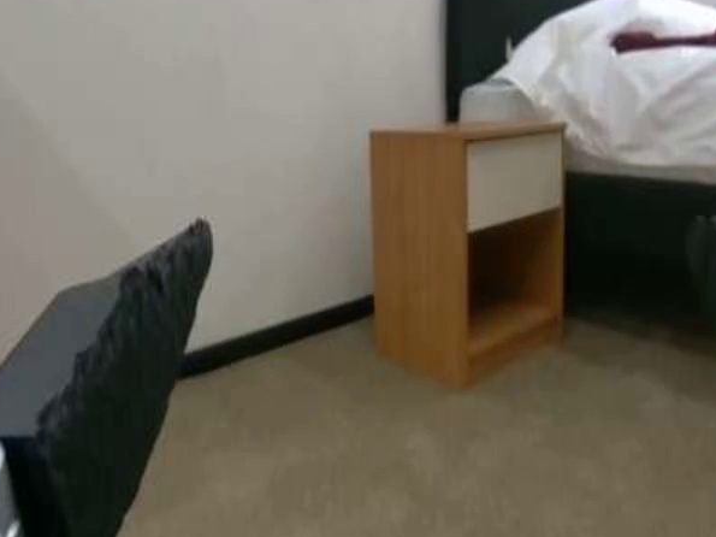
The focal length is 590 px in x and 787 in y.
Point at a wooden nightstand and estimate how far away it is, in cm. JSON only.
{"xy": [466, 194], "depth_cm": 122.3}
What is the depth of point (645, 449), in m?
1.07
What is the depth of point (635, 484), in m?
0.97
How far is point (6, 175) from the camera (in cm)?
112.6
